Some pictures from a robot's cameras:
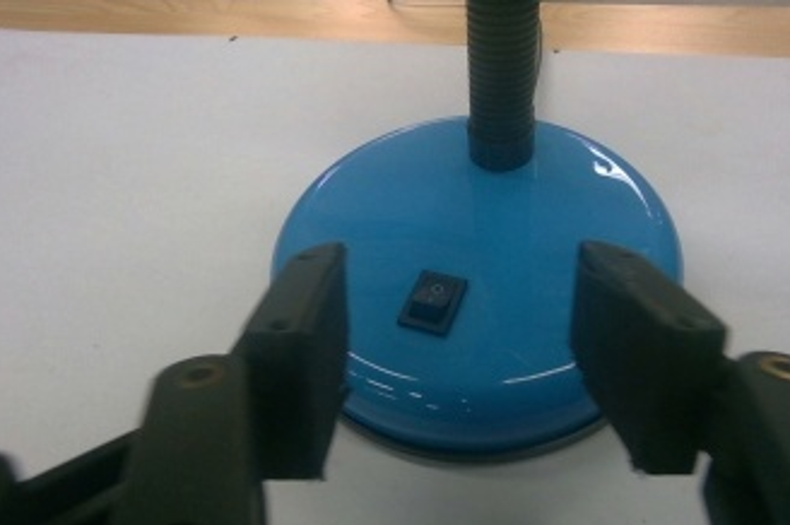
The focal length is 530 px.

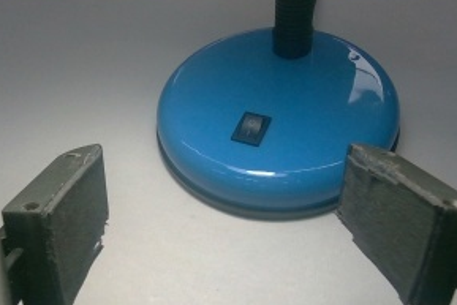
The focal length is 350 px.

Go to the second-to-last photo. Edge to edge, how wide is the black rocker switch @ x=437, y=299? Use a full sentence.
The true width of the black rocker switch @ x=437, y=299 is 15 mm.
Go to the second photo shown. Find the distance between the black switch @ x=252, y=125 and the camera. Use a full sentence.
The depth of the black switch @ x=252, y=125 is 182 mm.
